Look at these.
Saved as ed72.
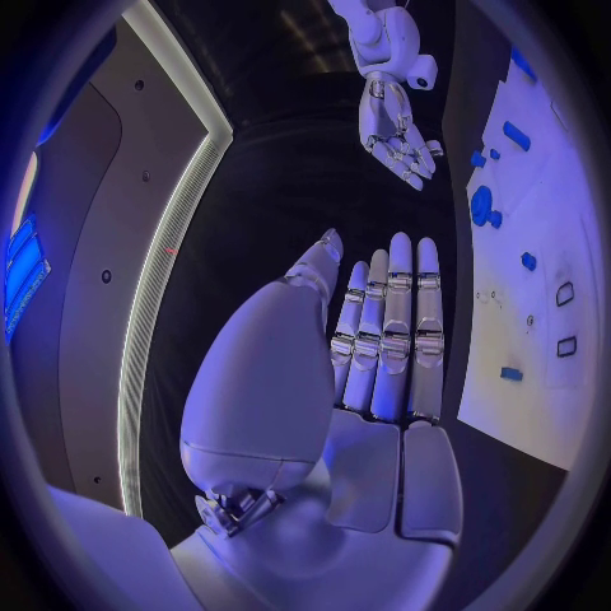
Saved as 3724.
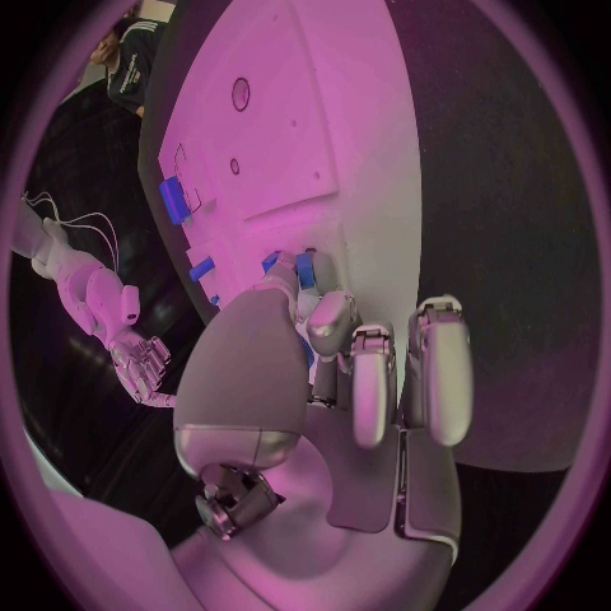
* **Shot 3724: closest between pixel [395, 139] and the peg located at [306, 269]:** pixel [395, 139]
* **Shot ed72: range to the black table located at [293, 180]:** 80.3 cm
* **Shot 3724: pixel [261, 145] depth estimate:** 10.6 cm
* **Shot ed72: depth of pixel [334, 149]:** 76.3 cm
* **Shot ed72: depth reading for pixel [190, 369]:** 77.6 cm
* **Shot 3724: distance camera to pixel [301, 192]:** 11.0 cm
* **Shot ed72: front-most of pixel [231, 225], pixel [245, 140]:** pixel [231, 225]
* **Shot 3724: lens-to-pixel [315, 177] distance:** 10.0 cm
